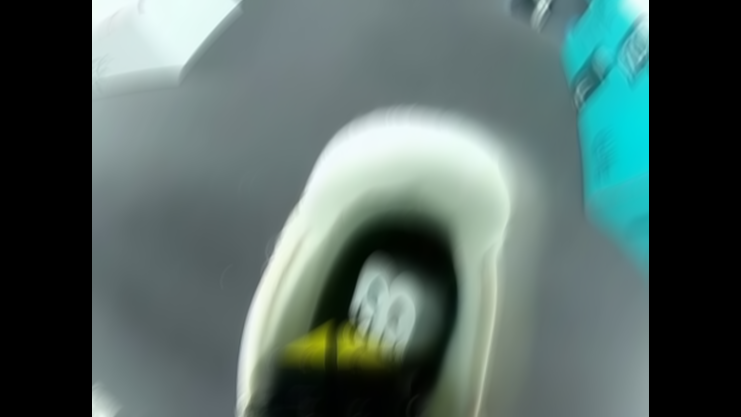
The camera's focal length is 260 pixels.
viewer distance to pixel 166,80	18.3 centimetres
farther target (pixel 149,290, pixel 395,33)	pixel 395,33
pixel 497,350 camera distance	14.2 centimetres
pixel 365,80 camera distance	18.9 centimetres
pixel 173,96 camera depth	17.8 centimetres
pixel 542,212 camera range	17.2 centimetres
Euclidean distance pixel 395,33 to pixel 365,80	8.1 centimetres
